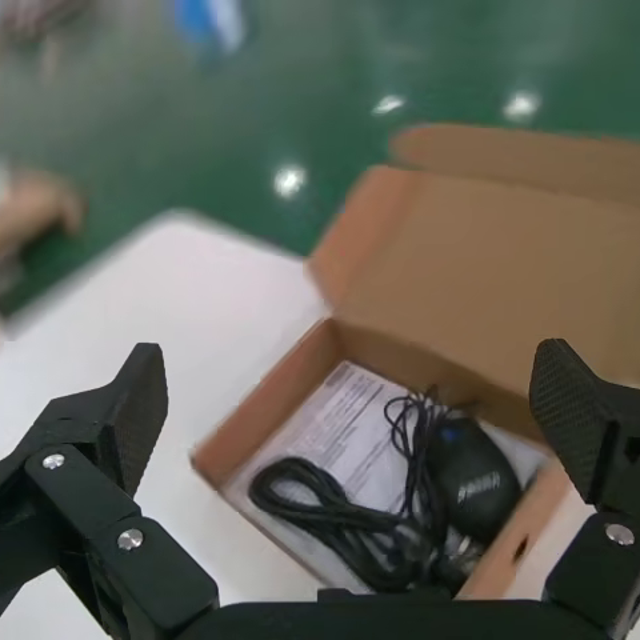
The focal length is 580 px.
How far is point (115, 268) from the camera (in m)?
0.854
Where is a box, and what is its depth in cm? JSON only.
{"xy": [527, 239], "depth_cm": 47.1}
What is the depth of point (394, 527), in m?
0.417
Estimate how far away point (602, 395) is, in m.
0.119
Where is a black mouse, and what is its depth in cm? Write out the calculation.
Pixel: (468, 466)
Edge pixels: (442, 494), (510, 464)
Span in pixels = sqrt((510 - 442)**2 + (494 - 464)**2) = 74 px
True span ~ 5.4 cm
Distance = focal length * true span / span in pixels = 580 * 5.4 / 74 = 42.3 cm
